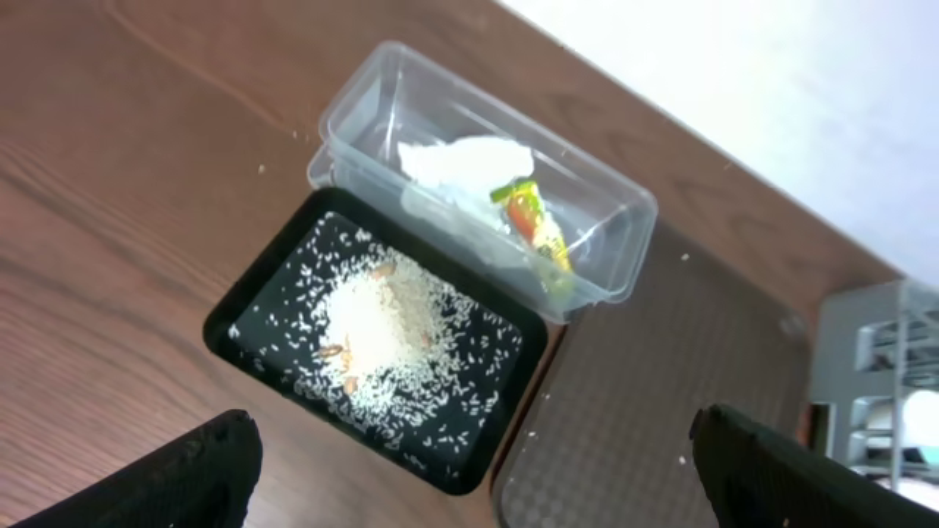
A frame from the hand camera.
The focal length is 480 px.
Shift needed to aim at the black tray near x=455, y=468, excluding any forward motion? Roughly is fine.

left by 16 millimeters and down by 290 millimeters

Can you tell how far the black tray near x=455, y=468 is from the camera? Roughly is fine.

440 millimeters

